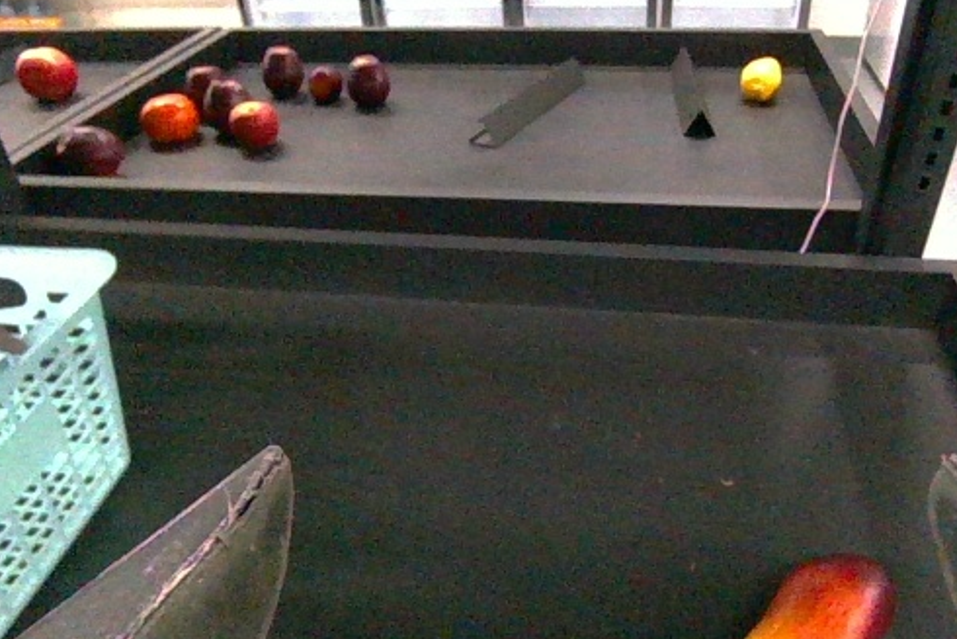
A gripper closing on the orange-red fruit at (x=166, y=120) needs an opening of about 0.09 m.
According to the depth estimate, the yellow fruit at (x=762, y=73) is 1.28 m from the camera.
